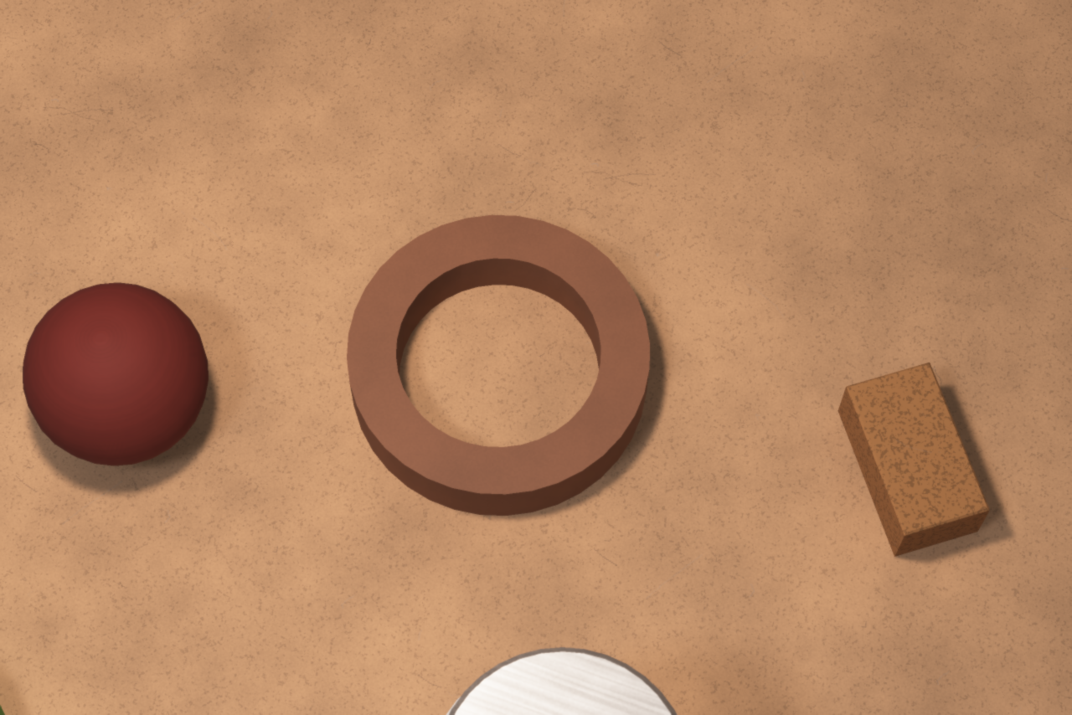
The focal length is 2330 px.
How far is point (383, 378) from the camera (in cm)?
85.7
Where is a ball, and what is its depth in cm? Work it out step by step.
Position in the image: (115, 373)
Endpoints: (27, 401), (202, 347)
Span in pixels = sqrt((202 - 27)**2 + (401 - 347)**2) = 183 px
Actual span ~ 6.5 cm
Depth = focal length * actual span / span in pixels = 2330 * 6.5 / 183 = 82.8 cm
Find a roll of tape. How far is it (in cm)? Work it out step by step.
Position in the image: (485, 264)
Endpoints: (347, 365), (649, 365)
Span in pixels = 649 - 347 = 302 px
Actual span ~ 11.1 cm
Depth = focal length * actual span / span in pixels = 2330 * 11.1 / 302 = 85.6 cm
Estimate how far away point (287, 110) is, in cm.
92.8
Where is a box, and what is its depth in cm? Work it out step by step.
Position in the image: (912, 459)
Endpoints: (881, 376), (945, 541)
Span in pixels = sqrt((945 - 881)**2 + (541 - 376)**2) = 177 px
Actual span ~ 6.4 cm
Depth = focal length * actual span / span in pixels = 2330 * 6.4 / 177 = 84.2 cm
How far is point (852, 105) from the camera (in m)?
0.930
